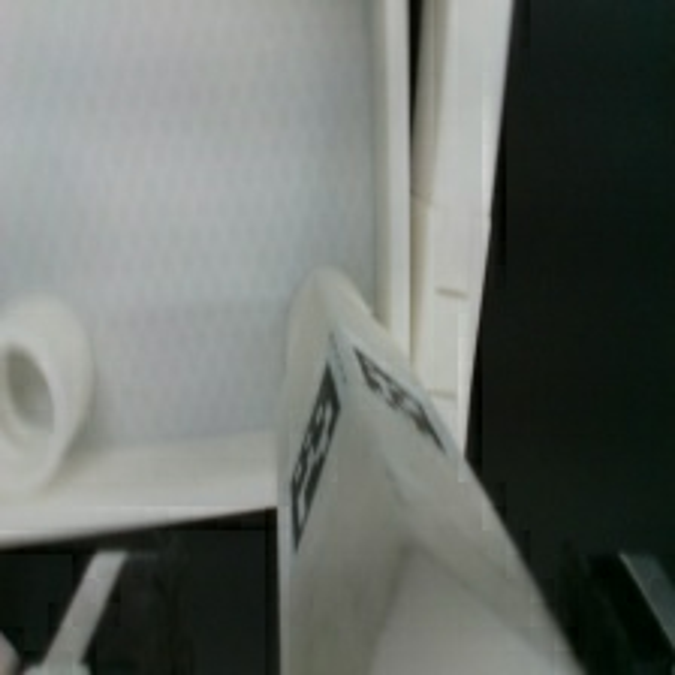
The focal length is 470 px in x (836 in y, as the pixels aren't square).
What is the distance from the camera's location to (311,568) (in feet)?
0.285

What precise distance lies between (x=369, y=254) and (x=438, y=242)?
0.106ft

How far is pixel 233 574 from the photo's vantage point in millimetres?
197

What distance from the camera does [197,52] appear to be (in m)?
0.165

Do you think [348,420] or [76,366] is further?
[76,366]

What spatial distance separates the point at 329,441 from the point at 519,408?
0.434ft

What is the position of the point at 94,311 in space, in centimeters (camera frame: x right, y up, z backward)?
(-8.9, 0.4, -17.2)

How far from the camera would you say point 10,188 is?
0.163 meters

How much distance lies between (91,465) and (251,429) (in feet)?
0.185

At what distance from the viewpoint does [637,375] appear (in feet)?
0.687

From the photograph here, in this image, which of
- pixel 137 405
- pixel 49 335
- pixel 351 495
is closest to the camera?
pixel 351 495

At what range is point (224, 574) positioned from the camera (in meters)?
0.197

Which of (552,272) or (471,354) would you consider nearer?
(471,354)

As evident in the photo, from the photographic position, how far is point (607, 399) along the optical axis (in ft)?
0.685

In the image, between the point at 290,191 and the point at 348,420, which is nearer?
the point at 348,420

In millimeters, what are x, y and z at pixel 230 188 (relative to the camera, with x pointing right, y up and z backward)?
(-40, 29, -172)

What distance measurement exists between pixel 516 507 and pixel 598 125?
0.313 ft

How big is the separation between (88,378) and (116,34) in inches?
2.66

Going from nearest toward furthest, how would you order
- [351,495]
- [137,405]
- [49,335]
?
[351,495], [49,335], [137,405]

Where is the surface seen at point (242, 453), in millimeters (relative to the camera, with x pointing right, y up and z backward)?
(-36, -25, -173)

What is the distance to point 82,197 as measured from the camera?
16.6 cm

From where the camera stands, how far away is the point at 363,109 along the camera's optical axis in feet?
0.572
